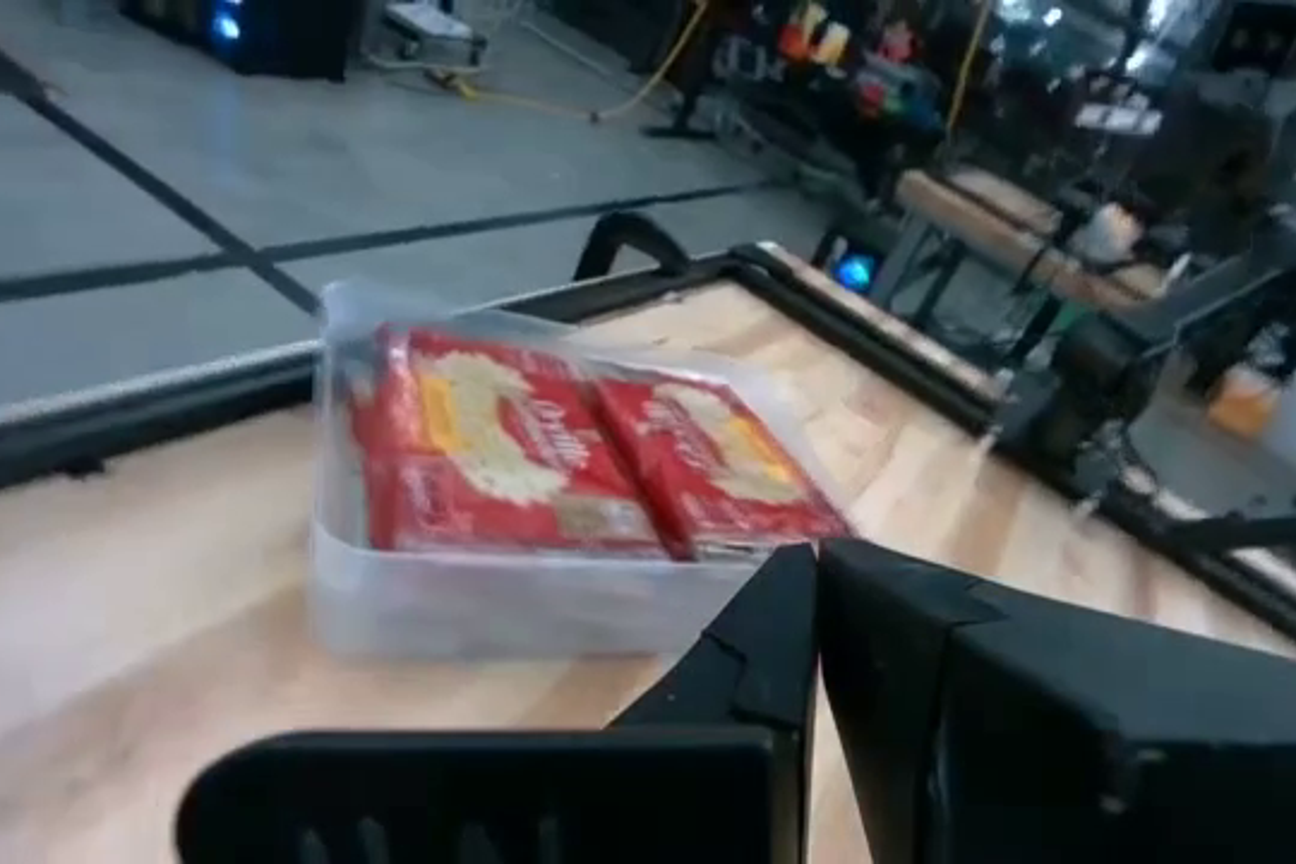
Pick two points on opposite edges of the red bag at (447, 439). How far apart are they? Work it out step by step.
Physical size ≈ 10.6 cm
Edges: (357, 437), (607, 445)
Apparent size = √((607 − 357)² + (445 − 437)²) = 250 px
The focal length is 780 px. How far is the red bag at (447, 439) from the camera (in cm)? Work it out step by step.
Depth = focal length × physical size ÷ apparent size = 780 × 10.6 ÷ 250 = 33.1 cm
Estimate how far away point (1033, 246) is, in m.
1.979
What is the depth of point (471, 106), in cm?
356.6
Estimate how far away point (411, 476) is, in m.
0.287
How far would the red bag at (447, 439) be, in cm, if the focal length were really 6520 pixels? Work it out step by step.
Depth = focal length × physical size ÷ apparent size = 6520 × 10.6 ÷ 250 = 276.4 cm
